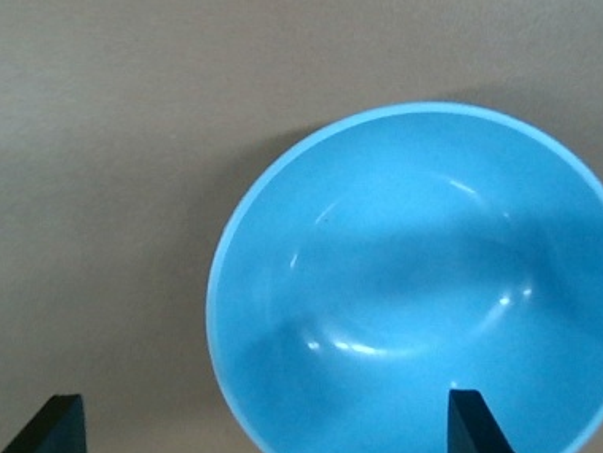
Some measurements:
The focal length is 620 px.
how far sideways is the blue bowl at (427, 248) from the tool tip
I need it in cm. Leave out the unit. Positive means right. +5.7
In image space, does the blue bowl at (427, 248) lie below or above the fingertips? above
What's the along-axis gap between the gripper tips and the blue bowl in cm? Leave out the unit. 8.1
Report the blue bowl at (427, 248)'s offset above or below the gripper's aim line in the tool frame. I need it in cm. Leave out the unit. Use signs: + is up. +2.5
